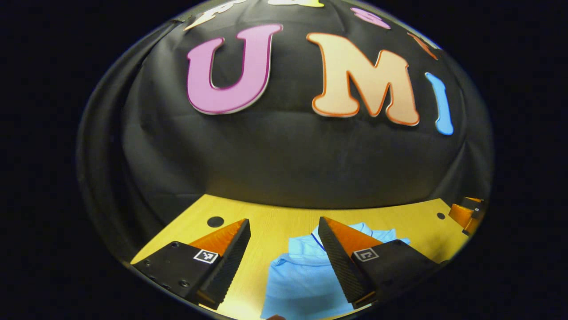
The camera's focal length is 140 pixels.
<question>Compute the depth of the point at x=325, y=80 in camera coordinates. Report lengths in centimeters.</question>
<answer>25.3 cm</answer>
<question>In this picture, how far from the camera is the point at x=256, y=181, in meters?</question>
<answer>0.395 m</answer>
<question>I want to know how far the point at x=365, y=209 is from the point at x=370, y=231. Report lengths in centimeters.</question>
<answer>12.7 cm</answer>
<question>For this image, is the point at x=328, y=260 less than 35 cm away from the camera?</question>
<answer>yes</answer>
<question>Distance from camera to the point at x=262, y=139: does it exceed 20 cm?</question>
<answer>yes</answer>
